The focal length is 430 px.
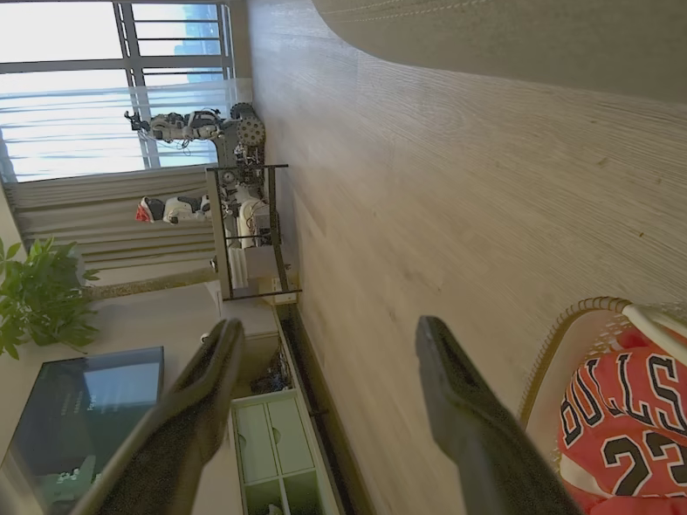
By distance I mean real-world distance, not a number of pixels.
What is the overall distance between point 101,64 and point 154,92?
446 millimetres

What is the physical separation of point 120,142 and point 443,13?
3.916 meters

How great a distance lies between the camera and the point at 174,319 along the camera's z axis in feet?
10.377

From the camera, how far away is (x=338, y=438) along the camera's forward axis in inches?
85.89

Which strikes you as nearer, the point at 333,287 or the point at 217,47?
the point at 333,287

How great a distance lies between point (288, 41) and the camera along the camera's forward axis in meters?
2.047

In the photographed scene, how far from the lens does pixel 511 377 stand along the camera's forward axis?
737 mm

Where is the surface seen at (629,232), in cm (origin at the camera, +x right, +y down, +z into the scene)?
(31.9, -2.7, 49.3)

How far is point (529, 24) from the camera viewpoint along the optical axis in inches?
8.43

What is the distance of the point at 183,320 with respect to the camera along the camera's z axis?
3148 millimetres

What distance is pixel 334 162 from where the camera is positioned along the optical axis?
1570 mm

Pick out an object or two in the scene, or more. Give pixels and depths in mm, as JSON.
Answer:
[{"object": "low cabinet", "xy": [270, 462], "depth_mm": 1704}, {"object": "dark TV", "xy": [73, 436], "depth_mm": 2369}, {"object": "plant", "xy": [39, 300], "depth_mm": 3317}]

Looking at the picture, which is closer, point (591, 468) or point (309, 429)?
point (591, 468)

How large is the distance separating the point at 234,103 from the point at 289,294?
6.261 feet

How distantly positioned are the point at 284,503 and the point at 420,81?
4.907ft

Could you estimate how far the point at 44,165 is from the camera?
11.542 feet

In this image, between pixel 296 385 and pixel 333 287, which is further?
pixel 296 385

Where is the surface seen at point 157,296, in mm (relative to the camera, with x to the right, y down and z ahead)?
(-1501, 317, 3437)
